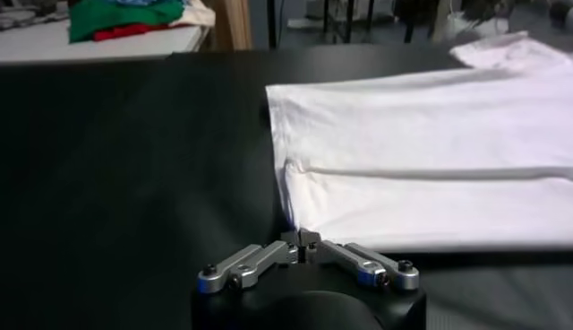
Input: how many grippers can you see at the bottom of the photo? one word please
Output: one
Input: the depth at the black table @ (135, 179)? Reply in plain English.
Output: The black table @ (135, 179) is at a depth of 324 millimeters.
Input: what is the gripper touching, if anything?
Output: the edge of some white fabric
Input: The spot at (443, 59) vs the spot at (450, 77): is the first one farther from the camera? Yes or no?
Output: Yes
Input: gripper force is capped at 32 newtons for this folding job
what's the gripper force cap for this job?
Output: 32 newtons
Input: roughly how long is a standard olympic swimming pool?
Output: an olympic swimming pool is 50 metres long.
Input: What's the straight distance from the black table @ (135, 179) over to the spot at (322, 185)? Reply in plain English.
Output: The distance separating the black table @ (135, 179) and the spot at (322, 185) is roughly 205 millimeters.
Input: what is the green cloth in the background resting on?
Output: a white table
